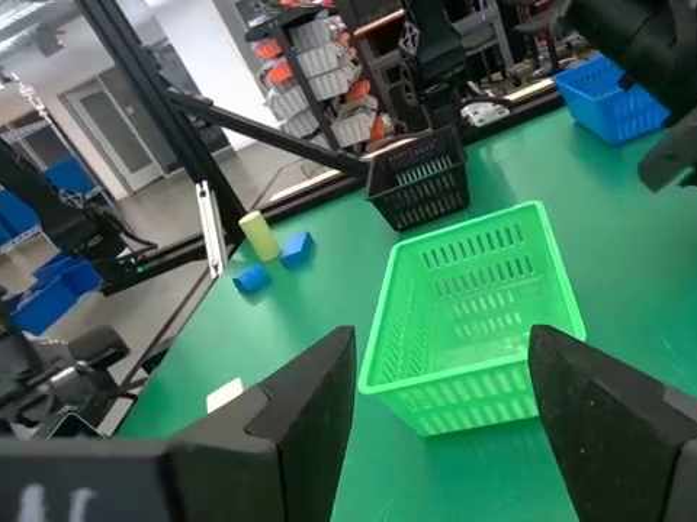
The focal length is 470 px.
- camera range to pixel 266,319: 48 centimetres.
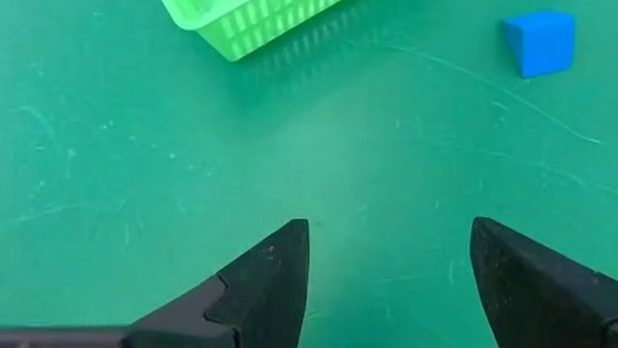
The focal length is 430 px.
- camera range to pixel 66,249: 23 centimetres.
